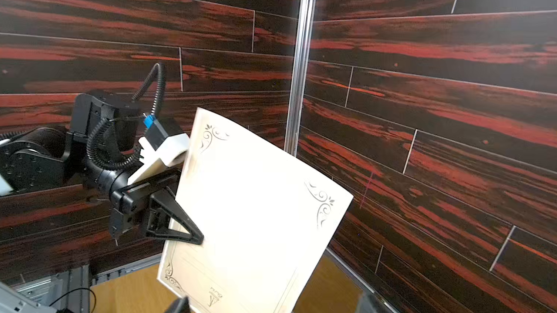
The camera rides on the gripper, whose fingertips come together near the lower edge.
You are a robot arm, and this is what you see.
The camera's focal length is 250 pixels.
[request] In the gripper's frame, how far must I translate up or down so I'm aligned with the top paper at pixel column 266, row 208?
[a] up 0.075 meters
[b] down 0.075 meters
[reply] [b] down 0.075 meters
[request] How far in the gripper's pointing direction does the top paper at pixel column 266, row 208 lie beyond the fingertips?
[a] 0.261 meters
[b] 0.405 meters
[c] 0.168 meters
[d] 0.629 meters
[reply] [c] 0.168 meters
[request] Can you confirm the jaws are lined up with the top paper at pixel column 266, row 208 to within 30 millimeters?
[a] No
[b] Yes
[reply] [a] No
